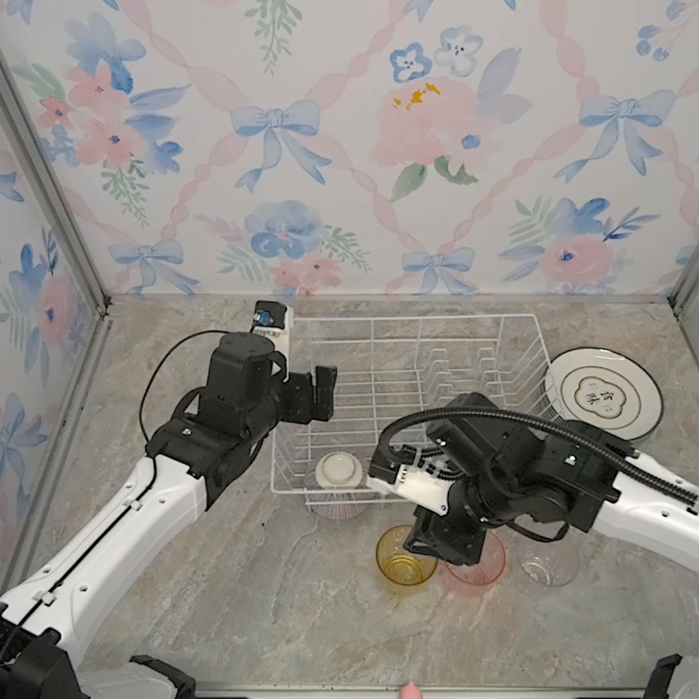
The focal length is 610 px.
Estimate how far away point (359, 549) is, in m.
0.91
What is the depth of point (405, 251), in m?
1.18
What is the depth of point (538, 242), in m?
1.17
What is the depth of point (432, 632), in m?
0.83
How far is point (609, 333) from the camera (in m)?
1.18
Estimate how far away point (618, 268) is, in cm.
120.9
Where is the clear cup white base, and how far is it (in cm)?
(333, 513), 89.7 cm
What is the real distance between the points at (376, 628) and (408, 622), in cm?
4.5
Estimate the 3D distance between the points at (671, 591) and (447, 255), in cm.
68.2
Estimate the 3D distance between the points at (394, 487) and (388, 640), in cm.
31.0
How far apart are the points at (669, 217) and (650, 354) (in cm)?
25.4
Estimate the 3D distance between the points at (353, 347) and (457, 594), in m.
0.49
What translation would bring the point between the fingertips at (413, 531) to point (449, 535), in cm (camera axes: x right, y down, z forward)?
2.7, -2.4, -10.1
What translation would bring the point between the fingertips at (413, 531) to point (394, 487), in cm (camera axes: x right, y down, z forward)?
-2.9, -7.0, -8.6
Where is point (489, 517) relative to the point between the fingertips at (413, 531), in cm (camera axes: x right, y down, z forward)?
6.2, -4.9, -12.8
